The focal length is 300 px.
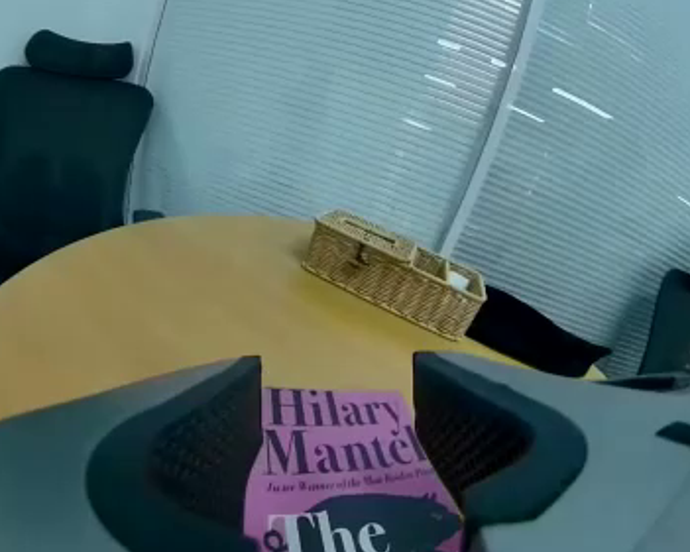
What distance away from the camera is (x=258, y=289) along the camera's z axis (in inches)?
16.48

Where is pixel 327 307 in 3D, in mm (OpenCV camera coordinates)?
(-26, 47, 442)

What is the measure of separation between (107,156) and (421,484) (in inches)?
38.49

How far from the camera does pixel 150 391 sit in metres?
0.07

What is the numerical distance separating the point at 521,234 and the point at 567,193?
168mm

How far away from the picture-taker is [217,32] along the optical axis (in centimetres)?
61.5

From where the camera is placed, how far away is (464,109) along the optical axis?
632 millimetres

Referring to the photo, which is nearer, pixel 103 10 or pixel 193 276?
pixel 193 276

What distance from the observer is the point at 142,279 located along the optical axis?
1.104 ft

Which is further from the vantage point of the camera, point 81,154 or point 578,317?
point 578,317

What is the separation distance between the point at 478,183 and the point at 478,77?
270 millimetres

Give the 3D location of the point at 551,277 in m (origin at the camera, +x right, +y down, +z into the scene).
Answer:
(0.598, 0.026, 0.780)

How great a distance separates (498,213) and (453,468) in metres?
0.79

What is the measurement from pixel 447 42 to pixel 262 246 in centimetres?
65.5

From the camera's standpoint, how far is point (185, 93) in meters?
0.70

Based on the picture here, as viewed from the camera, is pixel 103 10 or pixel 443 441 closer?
pixel 443 441

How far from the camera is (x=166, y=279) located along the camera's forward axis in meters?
0.35

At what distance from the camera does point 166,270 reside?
1.217ft

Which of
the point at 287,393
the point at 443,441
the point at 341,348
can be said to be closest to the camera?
the point at 443,441

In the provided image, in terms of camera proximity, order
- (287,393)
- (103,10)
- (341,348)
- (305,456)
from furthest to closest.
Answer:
(103,10)
(341,348)
(287,393)
(305,456)

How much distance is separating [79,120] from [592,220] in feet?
4.80

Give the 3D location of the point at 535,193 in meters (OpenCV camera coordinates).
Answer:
(0.508, -0.200, 0.691)

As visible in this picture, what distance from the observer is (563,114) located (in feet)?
1.94
